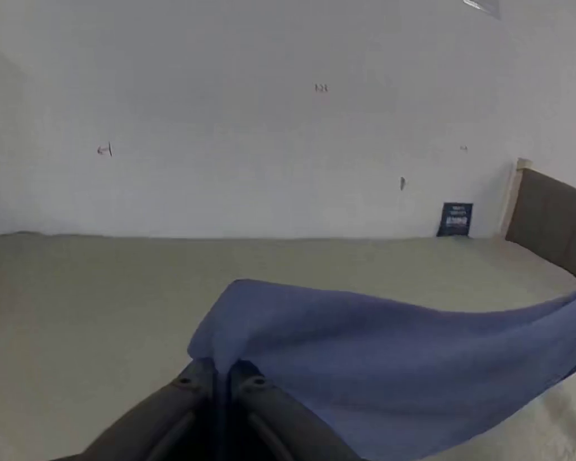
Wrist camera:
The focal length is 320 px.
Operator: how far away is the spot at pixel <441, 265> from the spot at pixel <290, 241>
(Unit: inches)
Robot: Close to 18.7 inches.
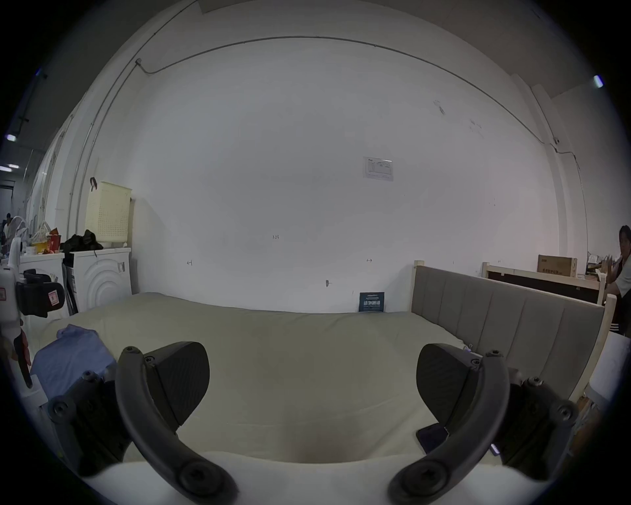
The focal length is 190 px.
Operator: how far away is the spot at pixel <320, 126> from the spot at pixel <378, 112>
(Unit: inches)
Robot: Close to 19.7 inches.
